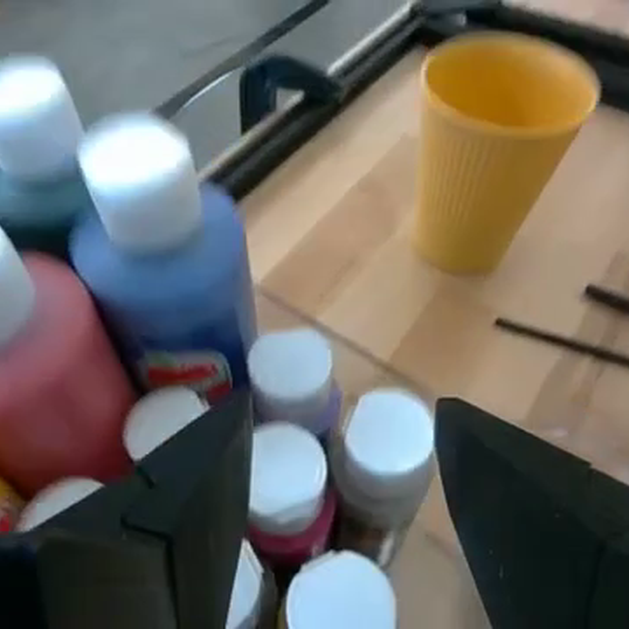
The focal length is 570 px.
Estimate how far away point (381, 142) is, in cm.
40.1
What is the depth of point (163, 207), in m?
0.14
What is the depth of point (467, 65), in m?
0.29
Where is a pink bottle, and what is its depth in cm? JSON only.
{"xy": [2, 359], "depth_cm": 13.8}
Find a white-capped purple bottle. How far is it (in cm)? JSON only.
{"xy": [158, 252], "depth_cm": 15.2}
